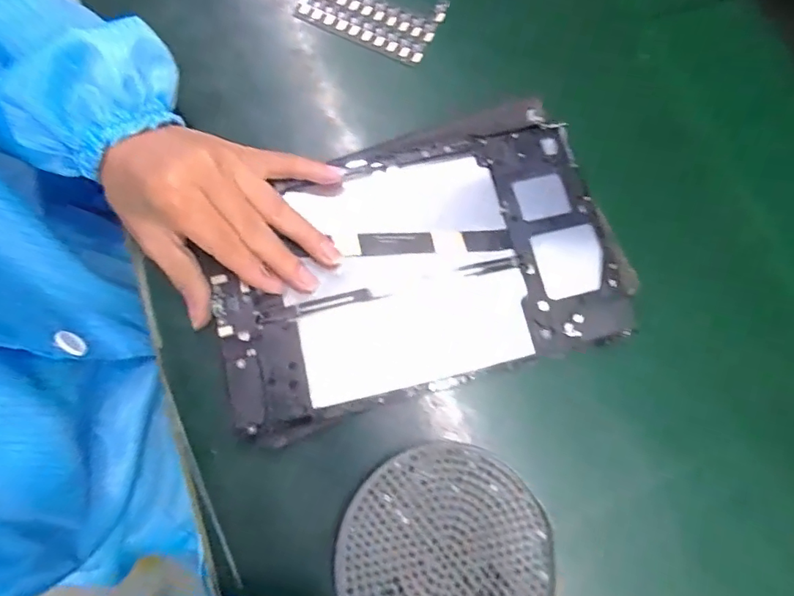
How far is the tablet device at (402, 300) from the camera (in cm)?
31.0
